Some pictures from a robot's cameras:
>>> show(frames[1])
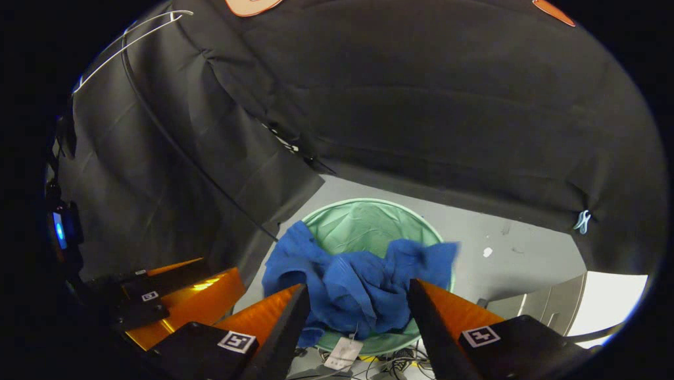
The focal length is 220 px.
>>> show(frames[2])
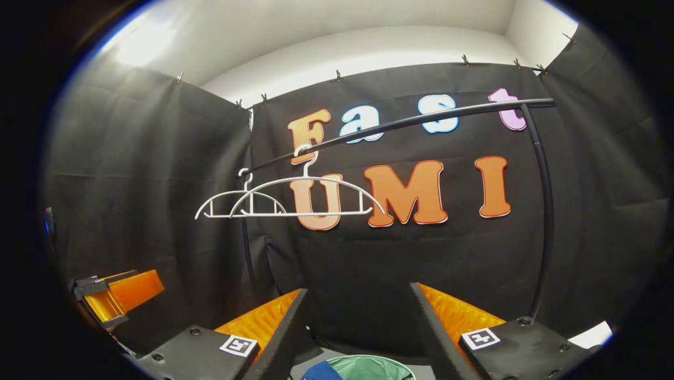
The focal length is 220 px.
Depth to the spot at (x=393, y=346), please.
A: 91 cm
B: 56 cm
A
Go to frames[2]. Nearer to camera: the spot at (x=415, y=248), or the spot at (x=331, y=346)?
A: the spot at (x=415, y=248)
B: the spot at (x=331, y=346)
A
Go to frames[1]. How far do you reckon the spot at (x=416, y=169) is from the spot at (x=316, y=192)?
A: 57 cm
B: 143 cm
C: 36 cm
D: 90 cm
A
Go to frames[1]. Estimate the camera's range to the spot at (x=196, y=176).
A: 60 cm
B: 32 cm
A
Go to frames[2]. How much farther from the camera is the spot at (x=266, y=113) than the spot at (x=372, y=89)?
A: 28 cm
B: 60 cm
A
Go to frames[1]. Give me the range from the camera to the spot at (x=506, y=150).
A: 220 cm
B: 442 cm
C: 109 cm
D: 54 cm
D
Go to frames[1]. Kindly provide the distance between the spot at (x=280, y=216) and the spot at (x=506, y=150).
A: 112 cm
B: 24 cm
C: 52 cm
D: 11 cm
A
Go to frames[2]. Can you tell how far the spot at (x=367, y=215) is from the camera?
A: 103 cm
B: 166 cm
A
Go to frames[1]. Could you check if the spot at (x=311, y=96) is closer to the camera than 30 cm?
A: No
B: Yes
A
